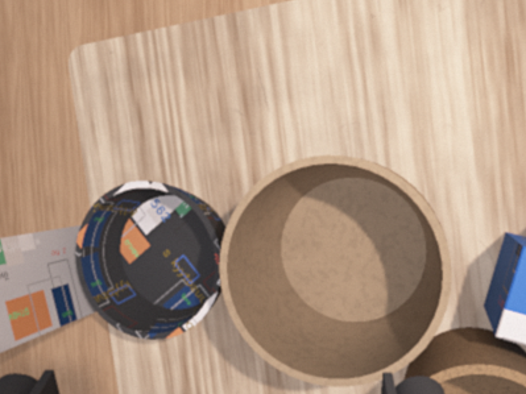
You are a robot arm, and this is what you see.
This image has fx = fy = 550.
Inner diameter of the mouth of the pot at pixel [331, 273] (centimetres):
10 cm
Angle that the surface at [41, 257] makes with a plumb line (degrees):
0°
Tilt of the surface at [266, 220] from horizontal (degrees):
82°
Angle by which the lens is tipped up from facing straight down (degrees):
17°
